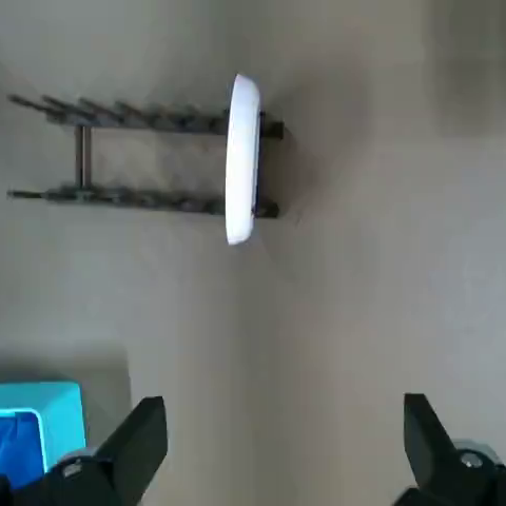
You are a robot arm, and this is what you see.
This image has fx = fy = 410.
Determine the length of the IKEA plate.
163 mm.
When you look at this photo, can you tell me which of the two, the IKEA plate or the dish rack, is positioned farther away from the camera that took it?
The dish rack.
